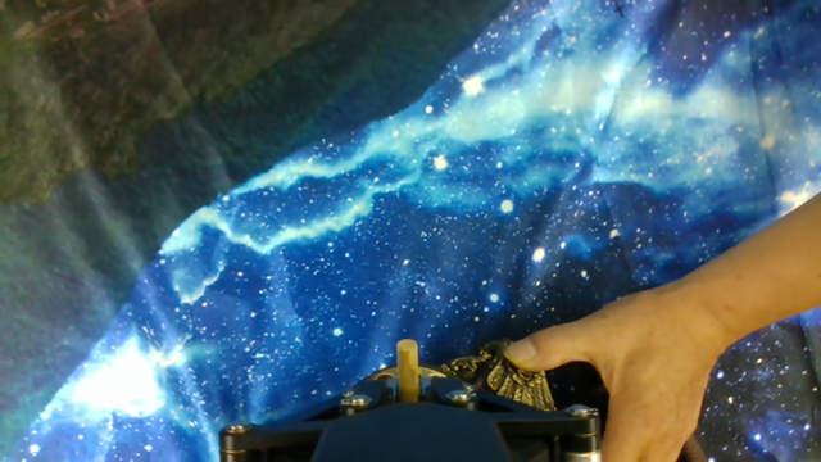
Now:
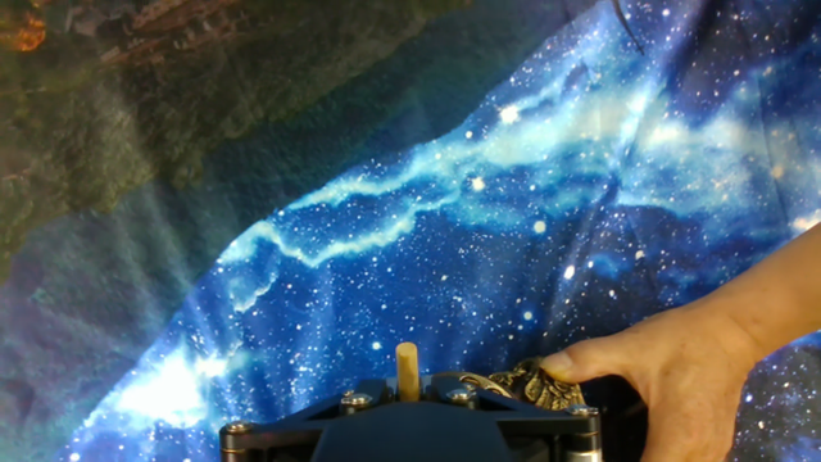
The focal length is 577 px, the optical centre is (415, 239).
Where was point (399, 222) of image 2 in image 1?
[355, 205]
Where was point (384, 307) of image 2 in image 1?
[343, 292]
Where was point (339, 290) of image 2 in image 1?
[293, 277]
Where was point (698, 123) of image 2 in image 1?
[682, 92]
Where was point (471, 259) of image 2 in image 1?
[434, 243]
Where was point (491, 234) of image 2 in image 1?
[456, 215]
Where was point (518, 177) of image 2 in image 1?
[484, 154]
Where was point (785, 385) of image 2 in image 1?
[758, 361]
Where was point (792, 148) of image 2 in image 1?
[785, 116]
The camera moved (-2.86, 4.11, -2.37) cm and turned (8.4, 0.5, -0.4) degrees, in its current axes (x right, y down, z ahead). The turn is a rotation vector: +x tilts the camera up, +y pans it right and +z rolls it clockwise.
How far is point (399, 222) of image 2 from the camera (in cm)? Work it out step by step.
Same point in image 1: (355, 205)
Lens distortion: small
Without the rotation = (355, 205) rotated by (-8.4, -0.5, 0.4) degrees = (350, 289)
Shift in y = 289 - 222 = 67 px
Pixels from centre = 289 - 239 = 50 px
Depth = (focal length * move down - pixels from centre * move ahead) / shift = (577 * 4.11 - 50 * (-2.37)) / 67 = (2371.47 - (-118.5)) / 67 = 2489.97 / 67 = 37.2 cm
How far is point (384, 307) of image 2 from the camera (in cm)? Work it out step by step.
Same point in image 1: (343, 292)
Lens distortion: small
Without the rotation = (343, 292) rotated by (-8.4, -0.5, 0.4) degrees = (335, 379)
Shift in y = 379 - 307 = 72 px
Pixels from centre = 379 - 239 = 140 px
Depth = (focal length * move down - pixels from centre * move ahead) / shift = (577 * 4.11 - 140 * (-2.37)) / 72 = (2371.47 - (-331.8)) / 72 = 2703.27 / 72 = 37.5 cm
